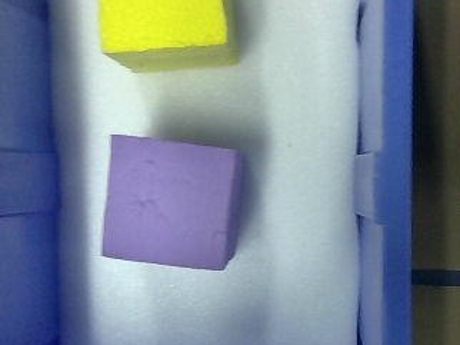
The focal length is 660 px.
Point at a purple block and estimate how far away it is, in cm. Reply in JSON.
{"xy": [172, 214], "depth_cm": 31.6}
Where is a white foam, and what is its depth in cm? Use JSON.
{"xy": [283, 304], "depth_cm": 37.0}
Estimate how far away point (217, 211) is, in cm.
31.5
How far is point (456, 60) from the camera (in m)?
0.37
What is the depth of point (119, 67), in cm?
36.2
